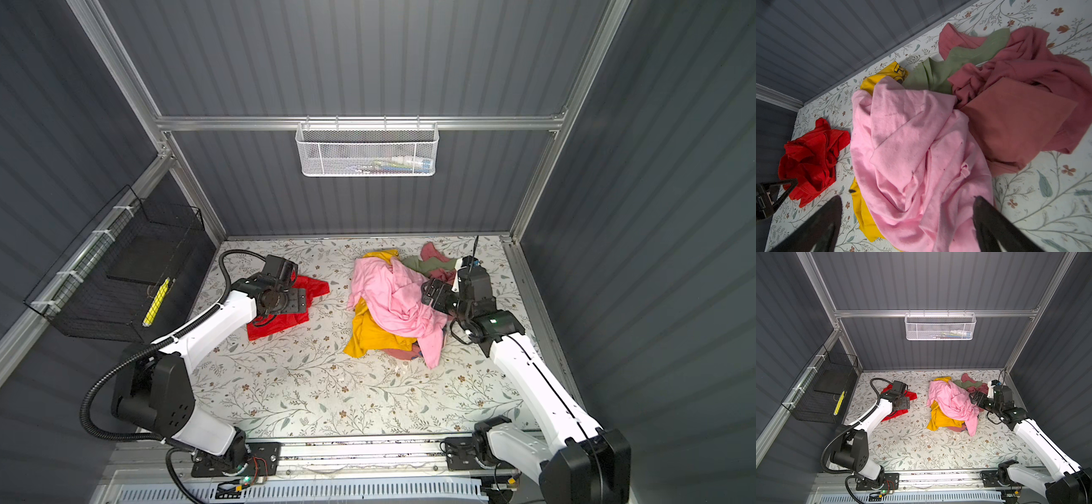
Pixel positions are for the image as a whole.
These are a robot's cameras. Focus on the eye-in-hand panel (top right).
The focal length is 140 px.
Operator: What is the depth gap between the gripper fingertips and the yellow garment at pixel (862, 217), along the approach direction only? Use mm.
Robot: 120
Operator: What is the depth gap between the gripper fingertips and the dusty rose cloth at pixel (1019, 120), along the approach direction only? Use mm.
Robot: 109
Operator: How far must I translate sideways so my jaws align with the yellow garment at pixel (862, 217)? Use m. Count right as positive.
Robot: -0.093
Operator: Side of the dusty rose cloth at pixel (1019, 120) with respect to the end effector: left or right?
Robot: right
